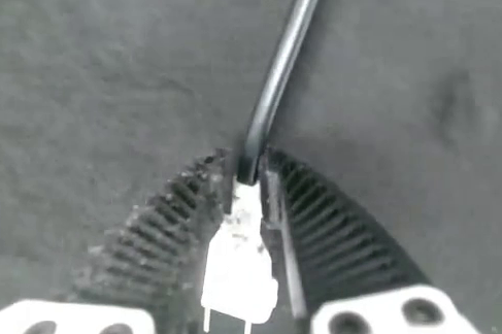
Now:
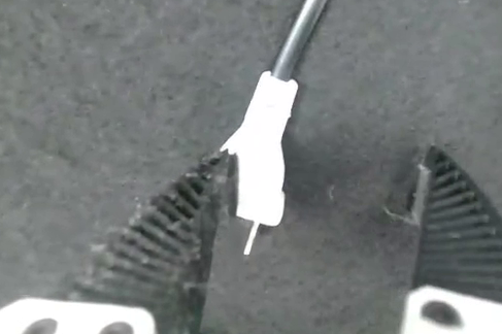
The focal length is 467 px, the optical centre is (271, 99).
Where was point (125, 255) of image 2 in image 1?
on the gripper
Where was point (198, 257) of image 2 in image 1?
on the gripper
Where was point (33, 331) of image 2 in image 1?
on the gripper
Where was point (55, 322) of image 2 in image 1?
on the gripper
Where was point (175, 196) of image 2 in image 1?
on the gripper
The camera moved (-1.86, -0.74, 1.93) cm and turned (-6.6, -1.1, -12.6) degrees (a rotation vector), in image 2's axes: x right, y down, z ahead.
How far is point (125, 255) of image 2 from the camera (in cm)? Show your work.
Match in image 1: it moves with the camera, so can't triangulate
Estimated depth ≈ 8.9 cm
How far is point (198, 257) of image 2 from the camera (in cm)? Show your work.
Match in image 1: it moves with the camera, so can't triangulate
Estimated depth ≈ 9.3 cm
